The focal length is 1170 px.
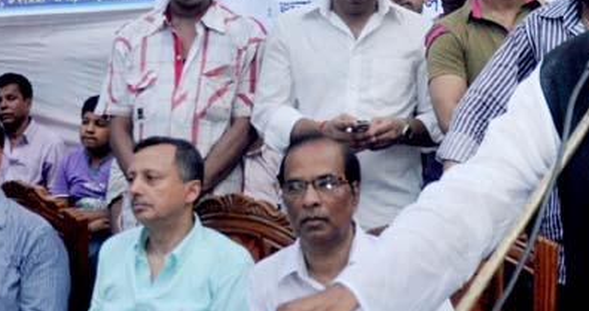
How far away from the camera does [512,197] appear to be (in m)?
2.00

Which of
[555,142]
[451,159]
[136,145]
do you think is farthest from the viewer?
[136,145]

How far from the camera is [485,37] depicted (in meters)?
3.89

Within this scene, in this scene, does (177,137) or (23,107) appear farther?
(23,107)

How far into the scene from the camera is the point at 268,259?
11.2ft

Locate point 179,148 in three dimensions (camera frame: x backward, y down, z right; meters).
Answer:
(-3.67, -0.02, -0.36)

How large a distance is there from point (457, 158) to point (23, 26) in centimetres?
425

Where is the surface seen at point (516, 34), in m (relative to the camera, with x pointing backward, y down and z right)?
(-3.50, -0.36, 0.66)

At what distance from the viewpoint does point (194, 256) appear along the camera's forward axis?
138 inches

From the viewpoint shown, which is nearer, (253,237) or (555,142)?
(555,142)

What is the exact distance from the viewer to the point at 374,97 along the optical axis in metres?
4.00

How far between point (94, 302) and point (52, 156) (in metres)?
3.11

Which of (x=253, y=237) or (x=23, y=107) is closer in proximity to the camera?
(x=253, y=237)

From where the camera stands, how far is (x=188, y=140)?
166 inches

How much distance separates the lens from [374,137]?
3.74 m

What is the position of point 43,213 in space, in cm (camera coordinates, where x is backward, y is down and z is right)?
(-415, 21, -89)

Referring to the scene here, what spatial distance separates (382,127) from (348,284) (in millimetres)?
2049

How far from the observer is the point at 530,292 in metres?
3.03

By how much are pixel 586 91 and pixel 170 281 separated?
166cm

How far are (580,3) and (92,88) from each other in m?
3.93

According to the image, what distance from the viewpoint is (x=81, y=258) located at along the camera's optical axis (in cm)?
403

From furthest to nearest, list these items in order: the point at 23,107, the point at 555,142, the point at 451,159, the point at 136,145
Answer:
the point at 23,107 → the point at 136,145 → the point at 451,159 → the point at 555,142
